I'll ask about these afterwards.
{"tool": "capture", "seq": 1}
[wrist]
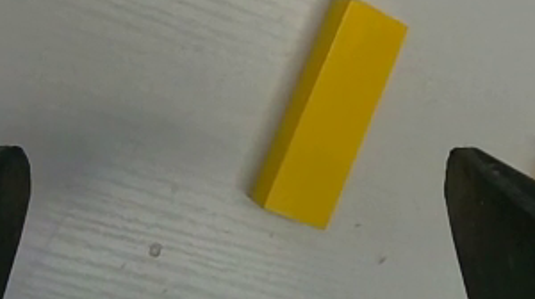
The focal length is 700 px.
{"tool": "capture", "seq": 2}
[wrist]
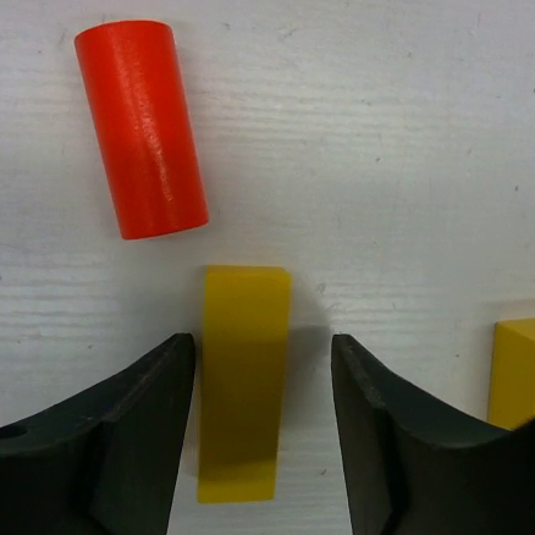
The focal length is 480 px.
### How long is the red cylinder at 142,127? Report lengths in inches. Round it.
2

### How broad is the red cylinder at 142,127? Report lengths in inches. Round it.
1

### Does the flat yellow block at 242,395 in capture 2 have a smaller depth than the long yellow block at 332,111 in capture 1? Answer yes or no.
yes

